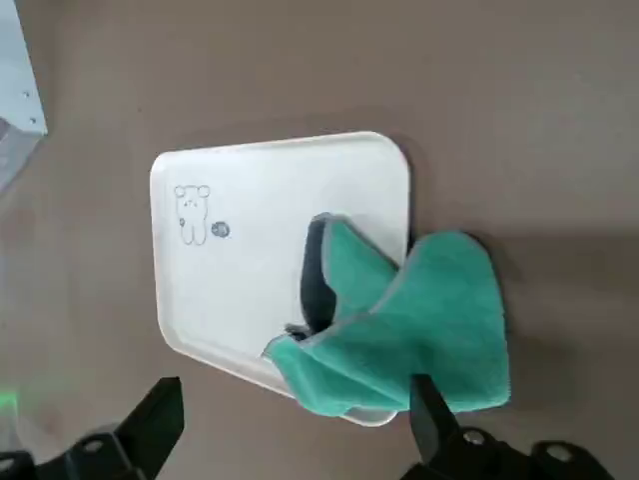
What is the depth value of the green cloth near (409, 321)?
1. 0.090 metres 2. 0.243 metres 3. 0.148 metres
2. 0.243 metres
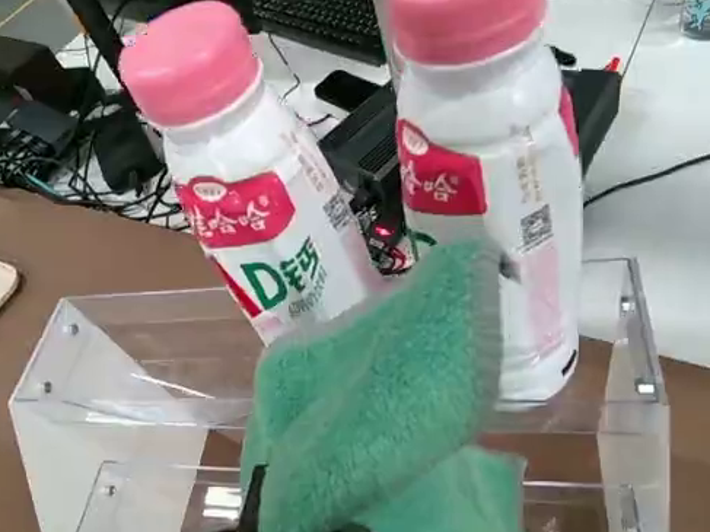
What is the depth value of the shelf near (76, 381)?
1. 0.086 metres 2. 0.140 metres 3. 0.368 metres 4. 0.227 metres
3. 0.368 metres
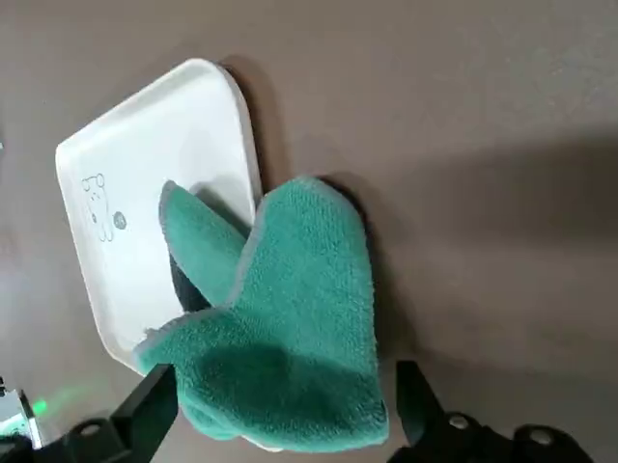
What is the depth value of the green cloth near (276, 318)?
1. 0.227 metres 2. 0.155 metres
2. 0.155 metres
